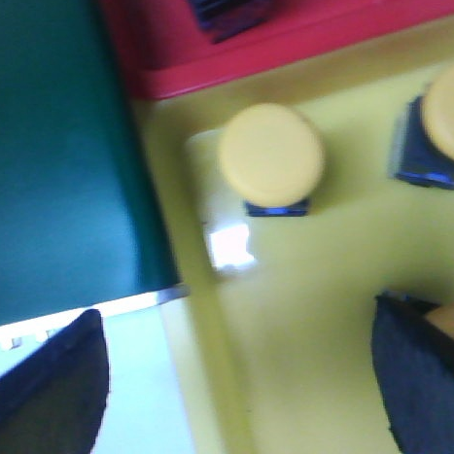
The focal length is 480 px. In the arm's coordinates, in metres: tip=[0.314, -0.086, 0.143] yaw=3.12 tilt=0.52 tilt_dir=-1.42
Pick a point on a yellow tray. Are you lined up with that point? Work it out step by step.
Yellow tray: at (269, 334)
Going straight down, the gripper lands at: (270, 310)
Offset right in the picture ≈ -0.001 m
Offset up in the picture ≈ -0.013 m
Picture right, in the arm's axes = (cos(yaw), sin(yaw)) = (cos(3.12), sin(3.12)) = (-1.000, 0.022)
Picture up, in the arm's axes = (-sin(yaw), cos(yaw)) = (-0.022, -1.000)
Move = offset right × picture right + offset up × picture up = -0.001 × (-1.000, 0.022) + (-0.013) × (-0.022, -1.000) = (0.001, 0.013) m
Goal = tip + move = (0.314, -0.086) + (0.001, 0.013) = (0.315, -0.073) m
Length of the move = √(0.001² + 0.013²) = 0.013 m
Lined up (within 0.02 m)? 0.013 < 0.02, so yes
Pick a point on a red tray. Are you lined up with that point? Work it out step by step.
Red tray: at (167, 59)
Going straight down, the gripper lands at: (270, 310)
Offset right in the picture ≈ -0.049 m
Offset up in the picture ≈ 0.131 m
Picture right, in the arm's axes = (cos(yaw), sin(yaw)) = (cos(3.12), sin(3.12)) = (-1.000, 0.022)
Picture up, in the arm's axes = (-sin(yaw), cos(yaw)) = (-0.022, -1.000)
Move = offset right × picture right + offset up × picture up = -0.049 × (-1.000, 0.022) + 0.131 × (-0.022, -1.000) = (0.046, -0.132) m
Goal = tip + move = (0.314, -0.086) + (0.046, -0.132) = (0.360, -0.218) m
Length of the move = √(0.046² + (-0.132)²) = 0.140 m
Lined up (within 0.02 m)? 0.140 ≥ 0.02, so no
